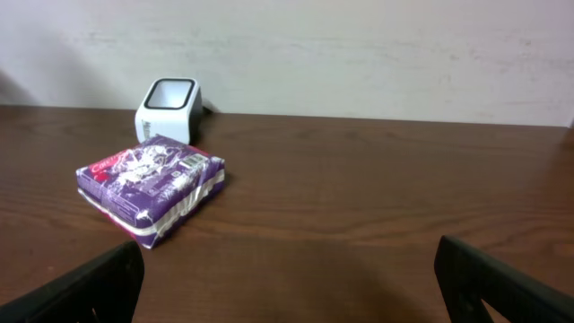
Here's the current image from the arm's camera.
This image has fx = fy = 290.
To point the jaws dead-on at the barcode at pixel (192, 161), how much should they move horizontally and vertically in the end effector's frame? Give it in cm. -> left 11.0, then down 7.2
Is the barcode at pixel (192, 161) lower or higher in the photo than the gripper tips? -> Higher
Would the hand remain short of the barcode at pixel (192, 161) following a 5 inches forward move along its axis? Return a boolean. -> True
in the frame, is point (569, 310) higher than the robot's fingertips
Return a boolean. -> False
